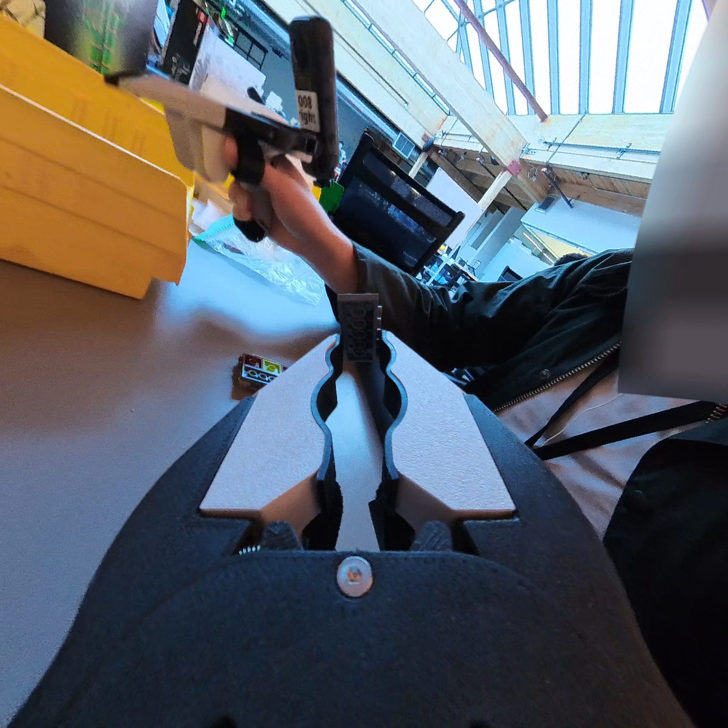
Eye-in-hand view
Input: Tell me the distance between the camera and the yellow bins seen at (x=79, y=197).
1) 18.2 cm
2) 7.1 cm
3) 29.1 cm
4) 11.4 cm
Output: 1) 18.2 cm
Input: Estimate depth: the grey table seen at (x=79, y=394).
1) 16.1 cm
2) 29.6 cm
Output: 1) 16.1 cm
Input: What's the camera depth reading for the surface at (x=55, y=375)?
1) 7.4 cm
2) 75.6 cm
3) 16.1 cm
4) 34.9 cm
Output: 3) 16.1 cm
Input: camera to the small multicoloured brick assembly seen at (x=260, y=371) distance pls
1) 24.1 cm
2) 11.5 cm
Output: 1) 24.1 cm
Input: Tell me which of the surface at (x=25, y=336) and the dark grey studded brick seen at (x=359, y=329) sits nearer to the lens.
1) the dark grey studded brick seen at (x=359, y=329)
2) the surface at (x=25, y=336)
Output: 1) the dark grey studded brick seen at (x=359, y=329)
